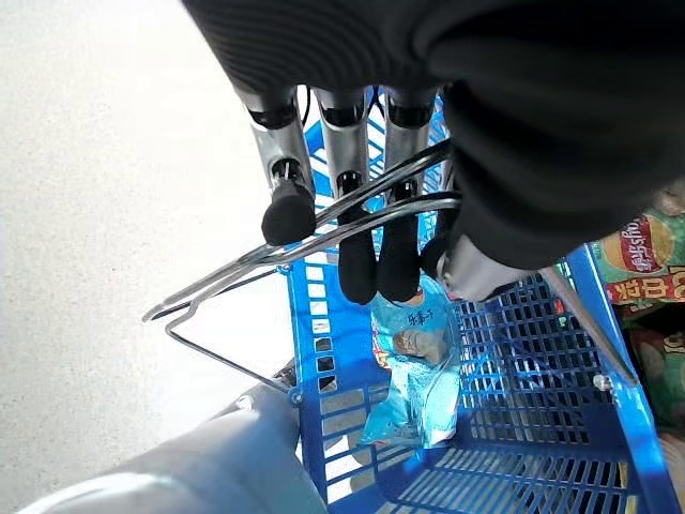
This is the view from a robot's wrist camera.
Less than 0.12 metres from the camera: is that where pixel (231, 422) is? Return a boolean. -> false
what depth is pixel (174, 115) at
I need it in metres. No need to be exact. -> 0.72 metres
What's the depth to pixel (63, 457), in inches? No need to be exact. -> 20 inches
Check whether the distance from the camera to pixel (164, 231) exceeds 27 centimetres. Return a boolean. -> true
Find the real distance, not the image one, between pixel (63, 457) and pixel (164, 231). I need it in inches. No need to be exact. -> 16 inches
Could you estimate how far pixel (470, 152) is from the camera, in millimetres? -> 64 millimetres
